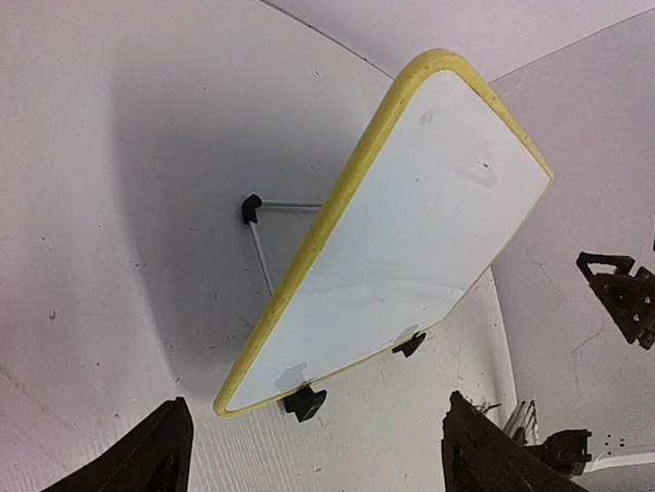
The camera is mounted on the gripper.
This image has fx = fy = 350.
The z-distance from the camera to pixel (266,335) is 142 mm.
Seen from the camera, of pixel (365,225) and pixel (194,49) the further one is pixel (194,49).
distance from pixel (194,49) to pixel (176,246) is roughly 193 mm
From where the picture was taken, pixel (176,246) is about 220 mm away.
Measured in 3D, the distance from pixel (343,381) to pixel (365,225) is 210 mm.
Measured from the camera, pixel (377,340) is 264 mm away.
